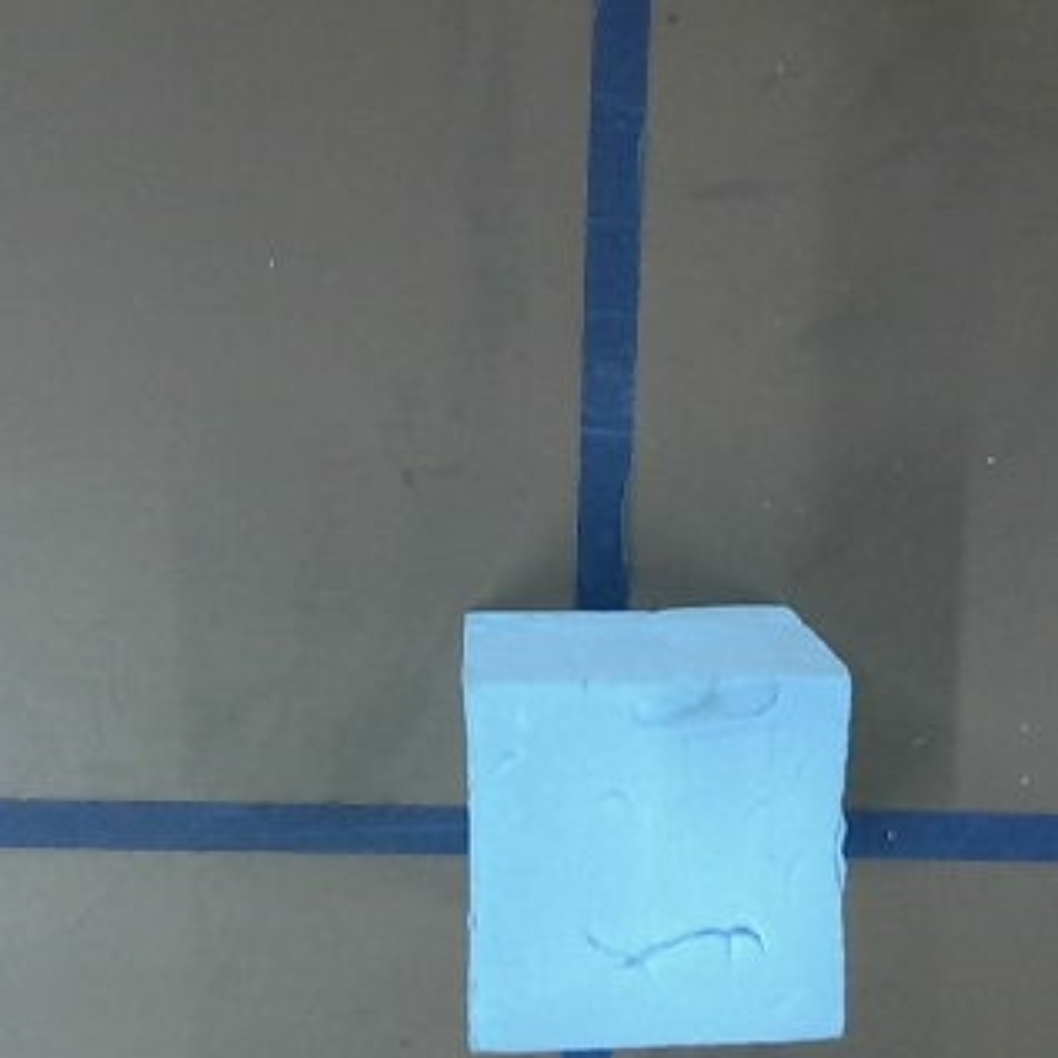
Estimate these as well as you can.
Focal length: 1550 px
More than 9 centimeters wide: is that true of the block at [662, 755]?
No.
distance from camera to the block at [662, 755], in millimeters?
237 millimeters.
